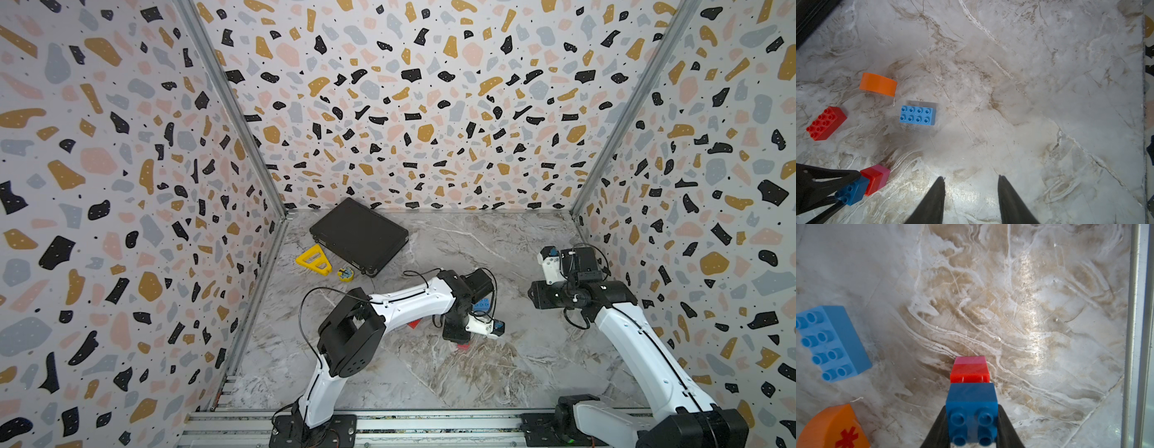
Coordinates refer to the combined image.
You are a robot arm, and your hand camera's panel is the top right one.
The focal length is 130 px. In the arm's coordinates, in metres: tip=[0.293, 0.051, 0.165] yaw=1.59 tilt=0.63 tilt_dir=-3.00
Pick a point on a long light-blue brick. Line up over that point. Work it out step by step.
Long light-blue brick: pixel (918, 115)
Going straight down, the gripper lands at: (979, 152)
Offset right in the picture ≈ -0.119 m
Offset up in the picture ≈ 0.063 m
Picture right, in the arm's axes = (cos(yaw), sin(yaw)) = (cos(1.59), sin(1.59)) = (-0.019, 1.000)
Picture up, in the arm's axes = (-sin(yaw), cos(yaw)) = (-1.000, -0.019)
Move = offset right × picture right + offset up × picture up = -0.119 × (-0.019, 1.000) + 0.063 × (-1.000, -0.019) = (-0.061, -0.120) m
Target = tip + move = (0.293, 0.051) + (-0.061, -0.120) = (0.232, -0.069) m
Distance to move = √((-0.061)² + (-0.120)²) = 0.135 m
Lined up before the move (within 0.02 m)? 0.135 ≥ 0.02, so no
